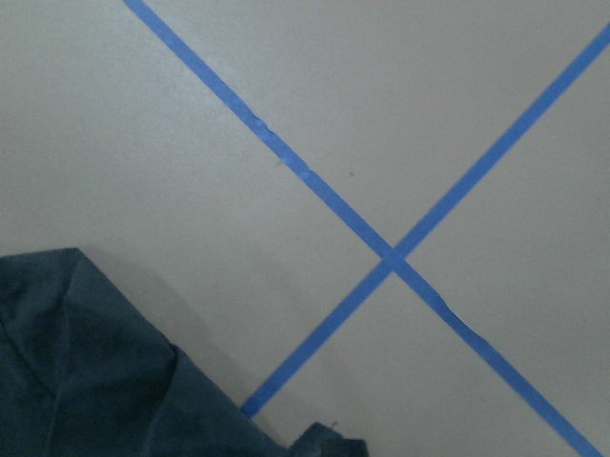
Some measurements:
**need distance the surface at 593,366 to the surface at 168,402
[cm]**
25.7 centimeters.

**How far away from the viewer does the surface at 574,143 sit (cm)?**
29.2 centimeters.

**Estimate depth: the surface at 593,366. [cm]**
27.1 centimeters.

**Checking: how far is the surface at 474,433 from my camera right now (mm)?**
266 millimeters.

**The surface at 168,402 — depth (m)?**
0.249 meters.

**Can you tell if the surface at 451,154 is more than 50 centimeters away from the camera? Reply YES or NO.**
NO.

